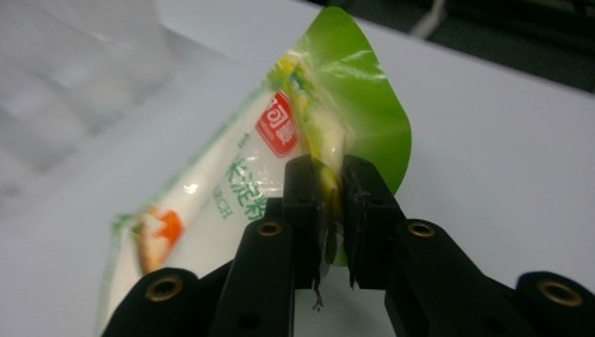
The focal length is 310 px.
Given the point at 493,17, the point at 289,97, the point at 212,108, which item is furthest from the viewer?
the point at 493,17

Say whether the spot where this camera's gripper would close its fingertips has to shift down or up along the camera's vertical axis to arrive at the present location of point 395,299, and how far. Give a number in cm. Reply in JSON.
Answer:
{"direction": "down", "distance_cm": 2.5}

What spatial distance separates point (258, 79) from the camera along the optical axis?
0.324m

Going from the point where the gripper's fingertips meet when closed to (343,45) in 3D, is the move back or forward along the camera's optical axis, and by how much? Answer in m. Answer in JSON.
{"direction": "forward", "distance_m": 0.043}

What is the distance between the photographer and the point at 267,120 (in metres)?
0.131

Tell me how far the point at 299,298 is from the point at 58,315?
15.6 cm

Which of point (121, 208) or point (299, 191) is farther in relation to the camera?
point (121, 208)

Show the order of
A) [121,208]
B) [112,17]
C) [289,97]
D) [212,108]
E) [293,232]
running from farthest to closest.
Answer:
[112,17] > [212,108] > [121,208] > [289,97] > [293,232]

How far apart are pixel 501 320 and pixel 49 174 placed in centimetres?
31.9

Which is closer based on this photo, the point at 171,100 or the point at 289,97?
the point at 289,97

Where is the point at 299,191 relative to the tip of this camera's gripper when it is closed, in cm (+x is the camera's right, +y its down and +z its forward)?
(-0.8, 0.0, -2.9)

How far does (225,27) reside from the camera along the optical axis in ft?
1.249

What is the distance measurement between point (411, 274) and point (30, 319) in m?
0.246

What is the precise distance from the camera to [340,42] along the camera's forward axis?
15.8 centimetres

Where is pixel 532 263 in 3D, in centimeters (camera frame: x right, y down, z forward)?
(16.5, 6.7, 21.2)

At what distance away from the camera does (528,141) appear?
0.274 meters

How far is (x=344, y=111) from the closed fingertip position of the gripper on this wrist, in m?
0.037

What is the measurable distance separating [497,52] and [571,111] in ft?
4.645

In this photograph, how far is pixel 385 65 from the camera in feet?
1.101

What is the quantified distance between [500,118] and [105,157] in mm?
365

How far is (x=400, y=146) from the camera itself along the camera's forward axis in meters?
0.124

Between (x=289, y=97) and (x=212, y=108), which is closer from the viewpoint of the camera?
(x=289, y=97)

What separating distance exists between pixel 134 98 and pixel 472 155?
319 millimetres

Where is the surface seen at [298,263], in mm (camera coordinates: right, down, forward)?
(0, 24, 79)

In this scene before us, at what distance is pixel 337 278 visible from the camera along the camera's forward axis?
0.207m

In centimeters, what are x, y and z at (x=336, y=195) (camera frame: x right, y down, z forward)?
(1.2, 0.8, 9.3)

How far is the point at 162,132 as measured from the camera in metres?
0.282
